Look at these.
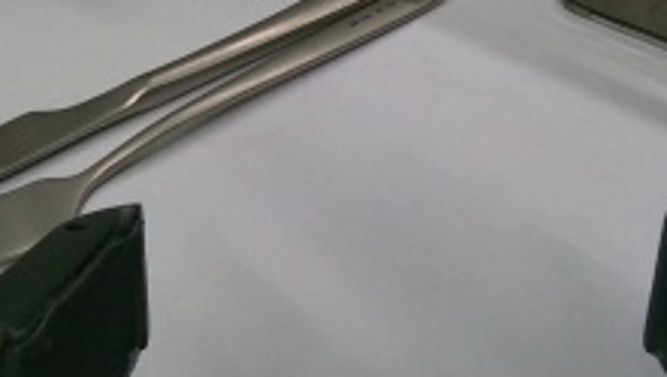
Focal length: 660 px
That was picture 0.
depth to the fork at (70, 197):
17.2 centimeters
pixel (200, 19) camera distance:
22.1 centimeters
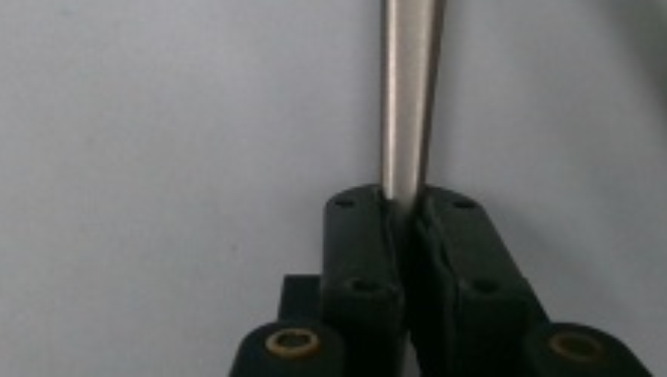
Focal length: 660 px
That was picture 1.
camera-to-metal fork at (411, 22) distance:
9.4 centimeters
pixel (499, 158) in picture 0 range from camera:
17.0 centimeters
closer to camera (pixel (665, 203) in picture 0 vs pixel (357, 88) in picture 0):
pixel (665, 203) in picture 0
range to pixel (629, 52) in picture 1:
10.4 centimeters
